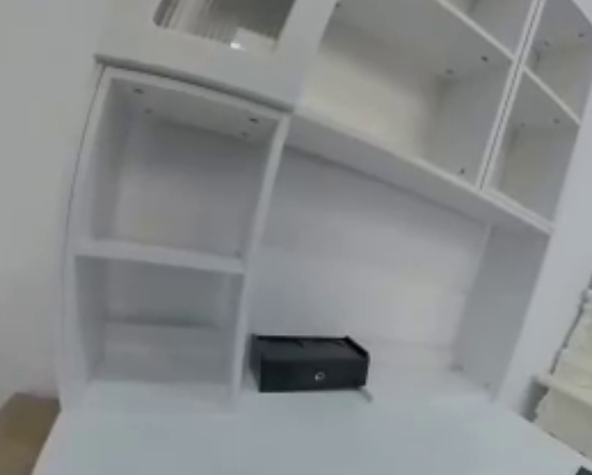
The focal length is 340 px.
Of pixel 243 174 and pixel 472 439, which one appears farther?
pixel 243 174

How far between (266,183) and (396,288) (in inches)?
18.74

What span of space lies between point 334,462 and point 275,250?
18.79 inches

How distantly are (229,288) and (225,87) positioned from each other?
0.41 metres

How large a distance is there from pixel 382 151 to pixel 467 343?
65.8 centimetres

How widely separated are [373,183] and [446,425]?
59.0 cm

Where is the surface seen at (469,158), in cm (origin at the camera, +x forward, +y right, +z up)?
(71.4, 35.5, 19.2)

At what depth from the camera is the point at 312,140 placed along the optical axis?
705 millimetres

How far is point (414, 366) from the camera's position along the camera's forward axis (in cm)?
92.5

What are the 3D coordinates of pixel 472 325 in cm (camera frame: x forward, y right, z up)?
(92.5, 51.2, -24.8)

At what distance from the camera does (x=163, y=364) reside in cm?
73.8

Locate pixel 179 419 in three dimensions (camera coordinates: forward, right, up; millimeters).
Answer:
(542, -206, -270)

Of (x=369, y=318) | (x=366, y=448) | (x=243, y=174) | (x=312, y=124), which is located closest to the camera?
(x=366, y=448)

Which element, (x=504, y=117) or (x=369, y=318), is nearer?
(x=504, y=117)

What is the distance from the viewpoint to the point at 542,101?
71.2 cm

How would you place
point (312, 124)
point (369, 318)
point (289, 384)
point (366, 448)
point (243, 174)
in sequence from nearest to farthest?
point (366, 448) → point (312, 124) → point (289, 384) → point (243, 174) → point (369, 318)

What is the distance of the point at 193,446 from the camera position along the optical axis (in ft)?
1.55

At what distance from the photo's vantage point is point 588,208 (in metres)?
1.01

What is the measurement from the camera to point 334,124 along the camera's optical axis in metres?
0.59

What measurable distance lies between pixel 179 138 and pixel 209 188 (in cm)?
11.3

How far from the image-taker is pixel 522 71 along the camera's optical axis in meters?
0.67

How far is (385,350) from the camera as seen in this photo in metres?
0.90
